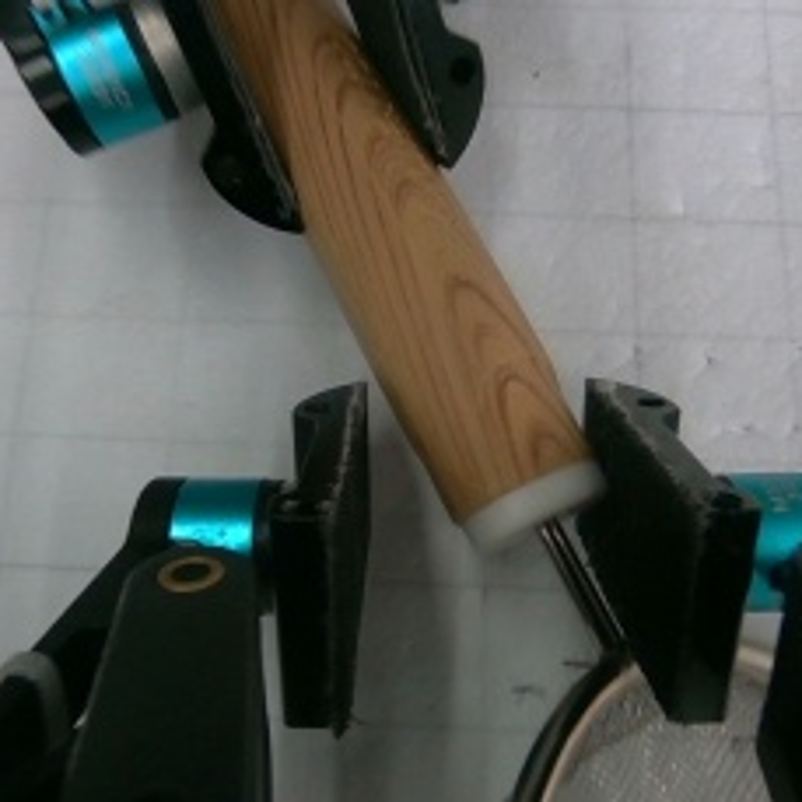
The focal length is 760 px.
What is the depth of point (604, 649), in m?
0.11
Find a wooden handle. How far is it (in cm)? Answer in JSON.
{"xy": [446, 341], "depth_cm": 9.1}
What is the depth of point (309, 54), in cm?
10.2
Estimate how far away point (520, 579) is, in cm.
10.8
